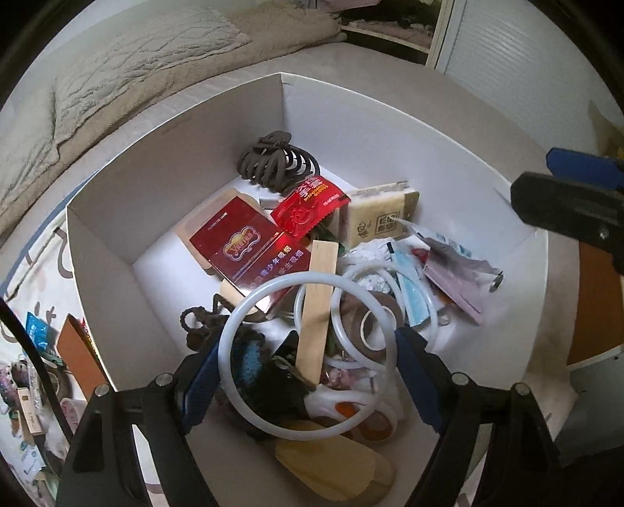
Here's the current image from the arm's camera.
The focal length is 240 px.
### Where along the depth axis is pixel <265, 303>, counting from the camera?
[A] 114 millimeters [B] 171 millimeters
B

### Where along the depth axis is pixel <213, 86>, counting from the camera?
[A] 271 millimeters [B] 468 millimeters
B

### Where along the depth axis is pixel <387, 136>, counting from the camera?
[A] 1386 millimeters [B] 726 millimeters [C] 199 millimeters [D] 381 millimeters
C

